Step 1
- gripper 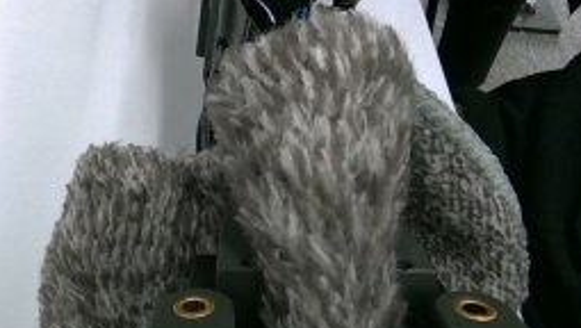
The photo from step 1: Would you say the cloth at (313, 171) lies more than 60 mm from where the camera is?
Yes
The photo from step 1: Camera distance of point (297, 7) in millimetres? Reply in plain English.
163 mm from the camera.
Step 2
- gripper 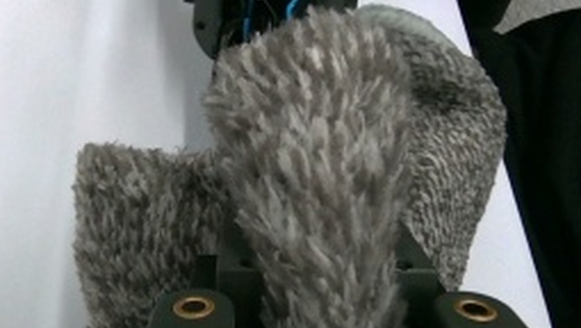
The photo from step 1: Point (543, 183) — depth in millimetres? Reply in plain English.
It's roughly 320 mm from the lens.
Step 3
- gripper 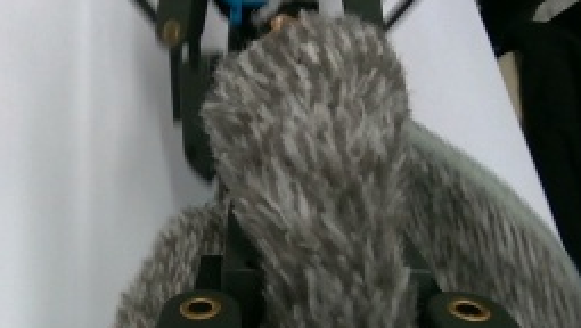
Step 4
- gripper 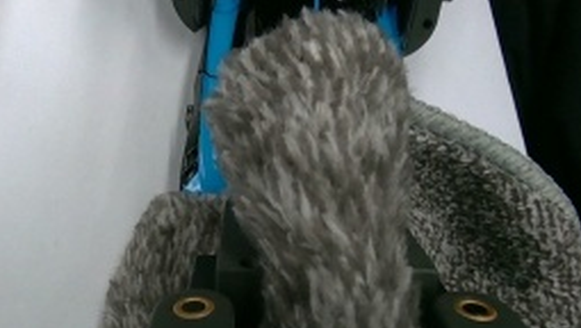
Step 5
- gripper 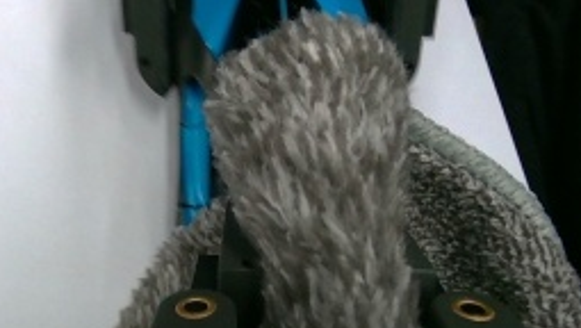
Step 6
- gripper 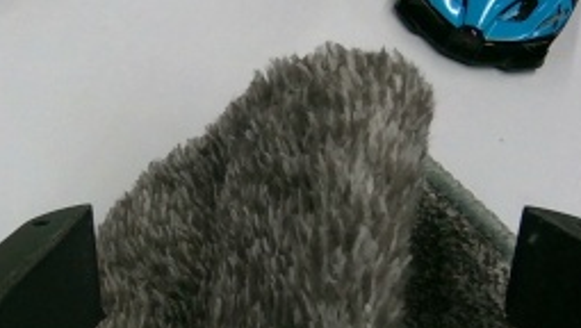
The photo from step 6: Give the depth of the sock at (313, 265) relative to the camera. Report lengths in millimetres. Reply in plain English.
82 mm, roughly.
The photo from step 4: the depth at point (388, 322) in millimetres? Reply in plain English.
About 69 mm.
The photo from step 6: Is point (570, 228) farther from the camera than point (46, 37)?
No
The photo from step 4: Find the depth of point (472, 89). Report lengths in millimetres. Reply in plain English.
192 mm, roughly.
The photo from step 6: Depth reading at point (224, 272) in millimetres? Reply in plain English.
That's 101 mm.
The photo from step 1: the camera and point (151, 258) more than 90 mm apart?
Yes
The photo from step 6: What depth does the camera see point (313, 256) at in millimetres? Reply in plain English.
About 82 mm.
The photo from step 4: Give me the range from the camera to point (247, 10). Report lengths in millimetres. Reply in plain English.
Roughly 160 mm from the viewpoint.
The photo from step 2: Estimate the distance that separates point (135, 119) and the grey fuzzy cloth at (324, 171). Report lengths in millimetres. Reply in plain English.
About 146 mm.
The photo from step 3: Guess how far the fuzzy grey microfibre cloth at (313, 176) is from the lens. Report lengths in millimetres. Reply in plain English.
Depth: 78 mm.
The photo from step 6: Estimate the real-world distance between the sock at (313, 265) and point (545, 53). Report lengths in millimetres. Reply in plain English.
177 mm
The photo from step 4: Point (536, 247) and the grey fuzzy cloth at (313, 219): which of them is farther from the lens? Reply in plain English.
It's point (536, 247).
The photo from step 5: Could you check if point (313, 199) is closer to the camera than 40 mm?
No
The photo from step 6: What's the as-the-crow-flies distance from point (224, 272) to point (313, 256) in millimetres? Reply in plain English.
About 27 mm, straight-line.
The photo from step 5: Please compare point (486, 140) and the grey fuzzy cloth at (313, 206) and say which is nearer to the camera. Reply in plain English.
It's the grey fuzzy cloth at (313, 206).
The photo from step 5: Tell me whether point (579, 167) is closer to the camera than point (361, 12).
No
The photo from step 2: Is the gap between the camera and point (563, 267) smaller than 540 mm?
Yes
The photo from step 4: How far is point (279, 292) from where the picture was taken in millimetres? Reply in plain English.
73 mm or so.
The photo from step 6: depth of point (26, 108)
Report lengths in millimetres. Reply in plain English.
Approximately 179 mm.
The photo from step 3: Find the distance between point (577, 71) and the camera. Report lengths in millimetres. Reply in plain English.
Approximately 319 mm.
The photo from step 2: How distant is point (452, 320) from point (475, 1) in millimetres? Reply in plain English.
Approximately 470 mm.
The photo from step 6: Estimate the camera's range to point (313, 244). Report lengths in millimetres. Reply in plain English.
About 83 mm from the camera.
